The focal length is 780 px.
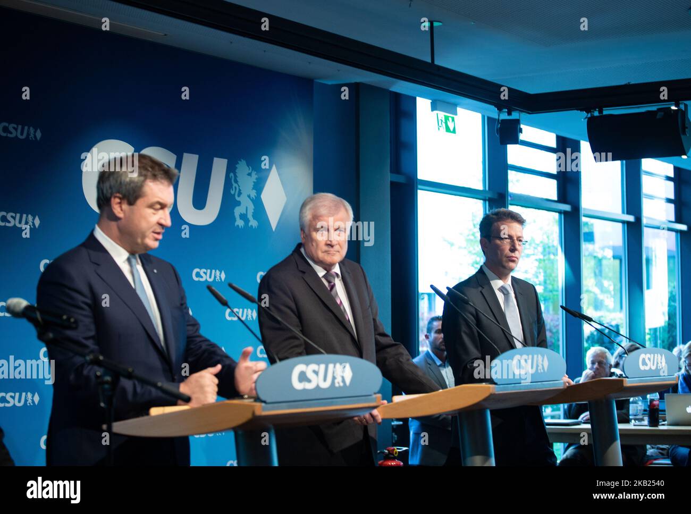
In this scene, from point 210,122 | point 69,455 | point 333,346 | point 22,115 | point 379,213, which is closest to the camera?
point 69,455

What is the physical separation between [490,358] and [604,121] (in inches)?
135

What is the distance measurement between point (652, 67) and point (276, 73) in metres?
3.10

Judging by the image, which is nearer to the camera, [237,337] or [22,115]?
[22,115]

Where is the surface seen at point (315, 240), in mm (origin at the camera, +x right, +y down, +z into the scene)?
(-112, -61, 2893)

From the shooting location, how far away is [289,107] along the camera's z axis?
19.4ft

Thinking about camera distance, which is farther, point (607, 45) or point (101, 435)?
point (607, 45)

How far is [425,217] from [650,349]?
441cm

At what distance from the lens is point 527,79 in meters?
6.71

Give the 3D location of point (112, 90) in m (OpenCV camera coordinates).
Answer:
(-1.46, -1.04, 4.86)

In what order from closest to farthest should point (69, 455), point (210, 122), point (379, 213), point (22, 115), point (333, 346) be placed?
1. point (69, 455)
2. point (333, 346)
3. point (22, 115)
4. point (210, 122)
5. point (379, 213)

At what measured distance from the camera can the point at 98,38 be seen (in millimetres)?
4812

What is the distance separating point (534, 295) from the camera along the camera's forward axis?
3.67 meters

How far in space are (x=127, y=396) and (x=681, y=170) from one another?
11118 millimetres

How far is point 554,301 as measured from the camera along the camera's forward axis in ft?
30.6

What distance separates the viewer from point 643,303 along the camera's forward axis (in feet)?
35.0

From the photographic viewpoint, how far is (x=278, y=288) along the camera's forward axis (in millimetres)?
2805

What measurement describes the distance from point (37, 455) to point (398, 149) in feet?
14.0

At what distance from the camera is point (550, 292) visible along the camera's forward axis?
365 inches

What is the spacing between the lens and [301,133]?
19.5 feet

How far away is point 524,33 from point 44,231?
3.52 meters

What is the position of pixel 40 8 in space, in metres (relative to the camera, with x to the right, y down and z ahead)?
(-1.77, -1.45, 4.52)
